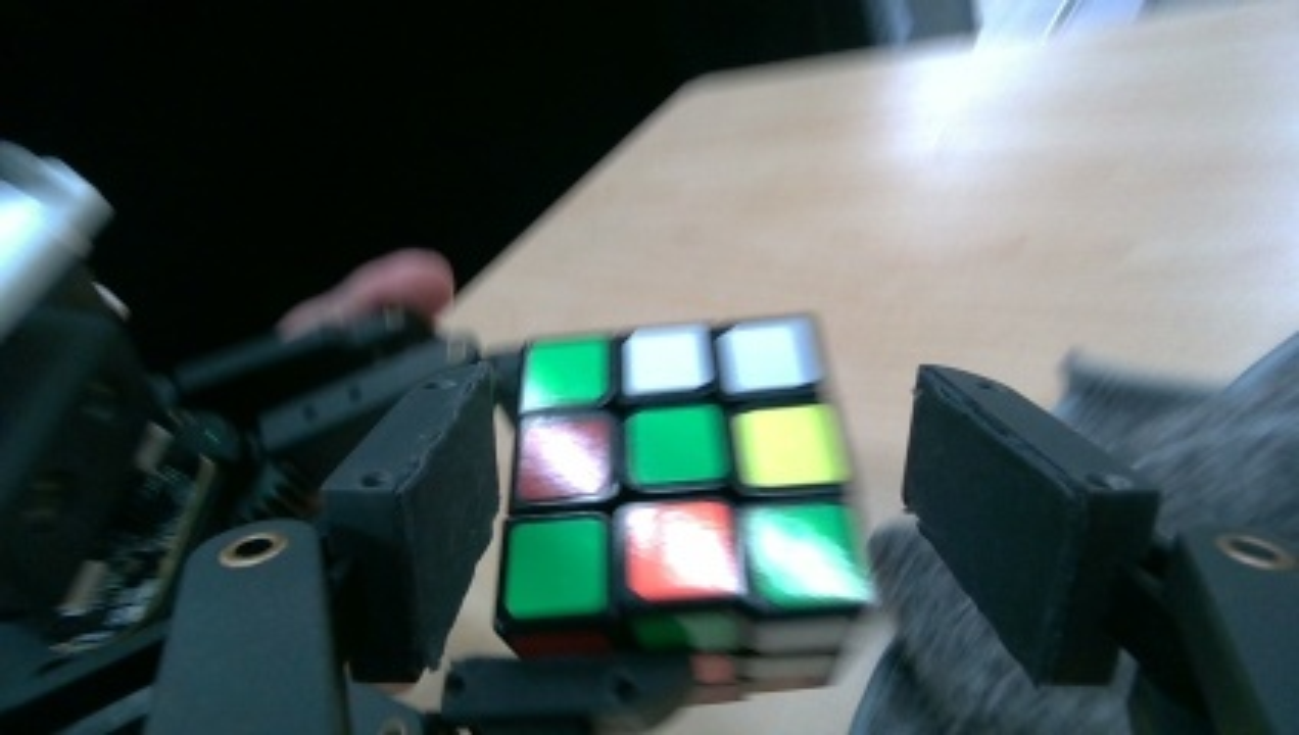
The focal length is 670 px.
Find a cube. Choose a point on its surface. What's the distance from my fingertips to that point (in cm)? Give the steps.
Where the fingertips would meet: pixel (700, 405), depth ≈ 11.2 cm
Cube: pixel (675, 460), depth ≈ 12.7 cm
Ahead = object depth − fingertip depth = 12.7 − 11.2 = 1.5 cm
Right of the fingertips ≈ -0.4 cm
Down from the fingertips ≈ 1.1 cm
Distance = √(ahead² + right² + down²) = √(1.5² + (-0.4)² + 1.1²) = 1.9 cm
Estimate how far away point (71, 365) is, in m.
0.11
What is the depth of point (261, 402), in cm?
15.6
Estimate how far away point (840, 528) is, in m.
0.12
